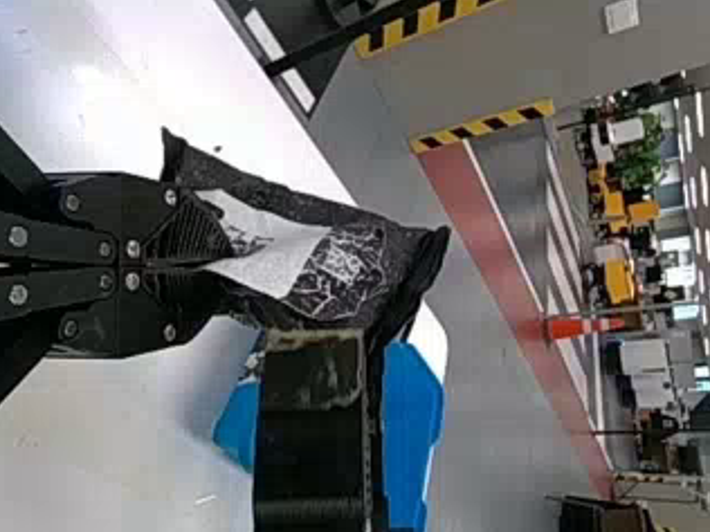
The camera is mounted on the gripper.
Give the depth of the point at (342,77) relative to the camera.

About 89.1 in.

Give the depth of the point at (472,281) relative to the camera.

About 131.9 in.

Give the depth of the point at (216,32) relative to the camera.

About 20.6 in.

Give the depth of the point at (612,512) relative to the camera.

About 141.6 in.

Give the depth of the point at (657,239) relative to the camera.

About 248.1 in.

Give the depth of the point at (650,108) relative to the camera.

About 236.9 in.

